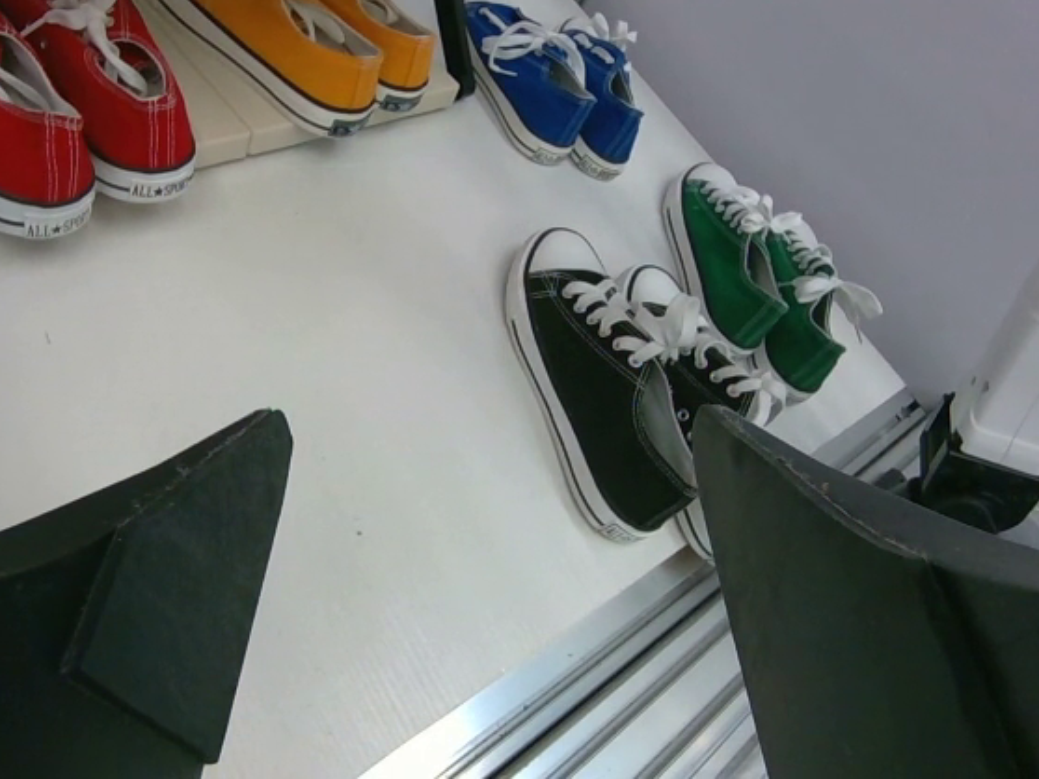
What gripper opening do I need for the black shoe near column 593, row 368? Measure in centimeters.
Approximately 8.3cm.
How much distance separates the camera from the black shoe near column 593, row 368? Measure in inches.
Approximately 19.7in.
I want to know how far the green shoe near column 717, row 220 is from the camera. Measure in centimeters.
Approximately 69.5cm.
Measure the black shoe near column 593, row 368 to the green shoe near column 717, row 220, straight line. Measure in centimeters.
Approximately 27.7cm.
